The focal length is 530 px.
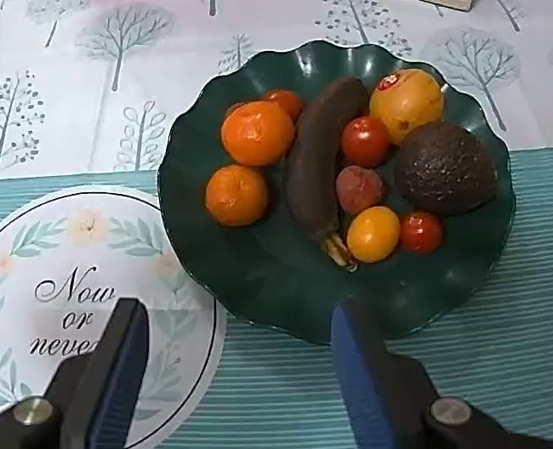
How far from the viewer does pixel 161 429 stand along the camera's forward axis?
0.281 m

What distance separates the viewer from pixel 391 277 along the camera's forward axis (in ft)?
1.033

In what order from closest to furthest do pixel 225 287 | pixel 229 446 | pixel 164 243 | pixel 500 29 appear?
pixel 229 446 < pixel 225 287 < pixel 164 243 < pixel 500 29

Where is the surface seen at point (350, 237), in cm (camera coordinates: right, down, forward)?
(4.5, 0.8, 31.3)

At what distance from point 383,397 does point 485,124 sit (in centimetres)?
31.4

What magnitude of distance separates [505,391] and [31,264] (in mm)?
323

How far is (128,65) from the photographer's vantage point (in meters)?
0.433

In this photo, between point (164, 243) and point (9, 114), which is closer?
point (164, 243)

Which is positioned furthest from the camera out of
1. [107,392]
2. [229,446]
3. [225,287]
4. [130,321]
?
[225,287]

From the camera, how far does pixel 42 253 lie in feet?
1.118

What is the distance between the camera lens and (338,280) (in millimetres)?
319

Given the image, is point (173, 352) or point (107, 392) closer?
point (107, 392)

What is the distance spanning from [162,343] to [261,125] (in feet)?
0.486

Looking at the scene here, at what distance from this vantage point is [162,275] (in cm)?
33.2

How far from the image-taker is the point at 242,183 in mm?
320

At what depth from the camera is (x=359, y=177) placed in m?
0.321

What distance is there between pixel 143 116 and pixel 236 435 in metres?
0.254

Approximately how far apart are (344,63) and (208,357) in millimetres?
245

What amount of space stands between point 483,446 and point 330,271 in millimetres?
249

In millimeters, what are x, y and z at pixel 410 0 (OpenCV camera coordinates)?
(135, -217, 466)

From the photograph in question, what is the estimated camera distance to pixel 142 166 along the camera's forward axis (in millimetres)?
376

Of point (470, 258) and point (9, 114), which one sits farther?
point (9, 114)

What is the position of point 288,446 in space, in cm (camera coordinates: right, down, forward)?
(0.8, 12.6, 27.6)
